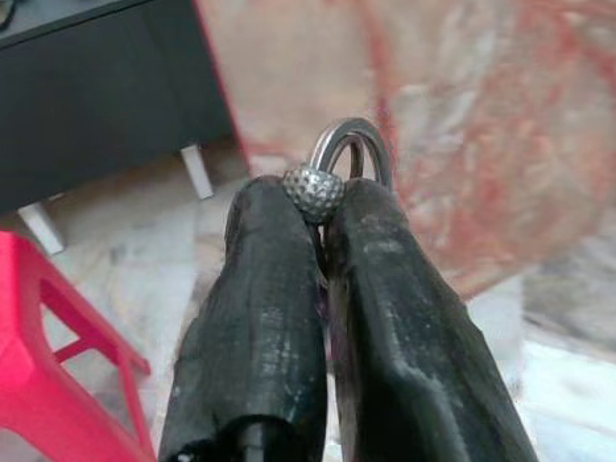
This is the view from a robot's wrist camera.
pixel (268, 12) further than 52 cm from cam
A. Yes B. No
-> B. No
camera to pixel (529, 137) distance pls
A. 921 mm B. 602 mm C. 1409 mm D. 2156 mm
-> B. 602 mm
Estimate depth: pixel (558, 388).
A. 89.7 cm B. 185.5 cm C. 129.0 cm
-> A. 89.7 cm
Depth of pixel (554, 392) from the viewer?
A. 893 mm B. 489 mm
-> A. 893 mm
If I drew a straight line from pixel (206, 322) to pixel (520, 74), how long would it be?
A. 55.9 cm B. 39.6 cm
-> A. 55.9 cm
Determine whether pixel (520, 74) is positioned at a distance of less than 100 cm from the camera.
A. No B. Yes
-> B. Yes
